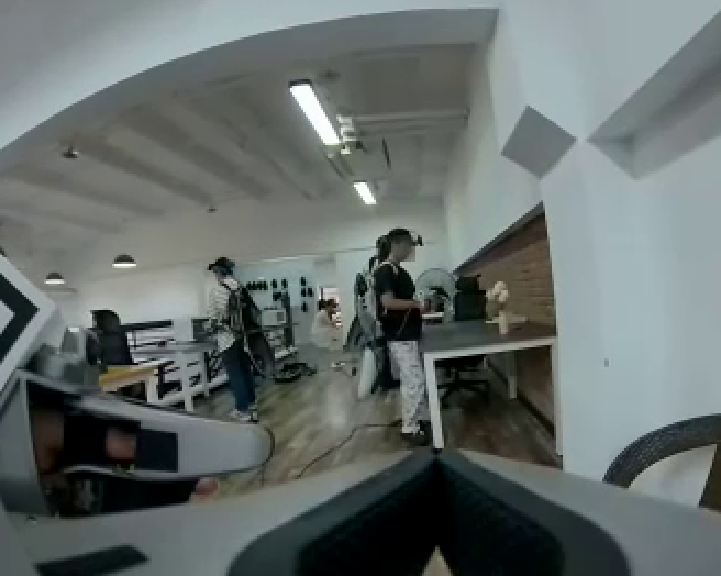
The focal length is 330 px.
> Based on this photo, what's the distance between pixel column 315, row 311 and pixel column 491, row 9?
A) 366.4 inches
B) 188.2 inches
B
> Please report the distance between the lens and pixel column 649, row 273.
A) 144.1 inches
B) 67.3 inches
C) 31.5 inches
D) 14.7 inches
C
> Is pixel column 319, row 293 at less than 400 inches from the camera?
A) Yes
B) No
A
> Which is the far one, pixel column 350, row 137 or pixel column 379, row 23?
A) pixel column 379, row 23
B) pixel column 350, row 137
B
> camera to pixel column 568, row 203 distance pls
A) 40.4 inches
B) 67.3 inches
A
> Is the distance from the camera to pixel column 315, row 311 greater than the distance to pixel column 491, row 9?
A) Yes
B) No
A
